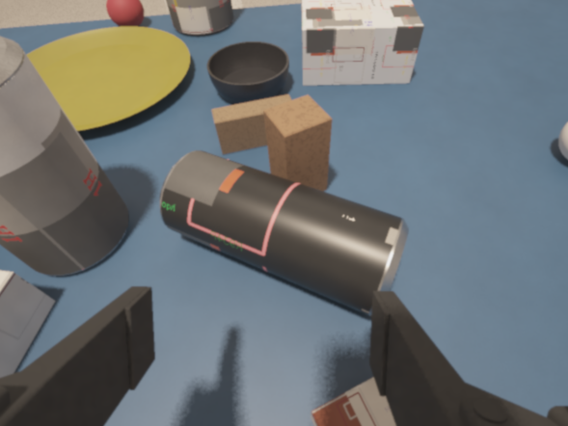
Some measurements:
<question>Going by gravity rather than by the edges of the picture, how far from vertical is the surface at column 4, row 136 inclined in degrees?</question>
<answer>0°</answer>
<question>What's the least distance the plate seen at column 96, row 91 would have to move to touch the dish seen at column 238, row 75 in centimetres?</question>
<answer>2.6 cm</answer>
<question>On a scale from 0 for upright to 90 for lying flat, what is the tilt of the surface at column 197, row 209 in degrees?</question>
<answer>42°</answer>
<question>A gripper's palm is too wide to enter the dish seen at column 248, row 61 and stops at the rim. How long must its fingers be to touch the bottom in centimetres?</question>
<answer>2.3 cm</answer>
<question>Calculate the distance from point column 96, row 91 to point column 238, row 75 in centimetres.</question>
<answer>13.7 cm</answer>
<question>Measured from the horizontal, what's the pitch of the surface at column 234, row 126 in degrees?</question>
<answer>90°</answer>
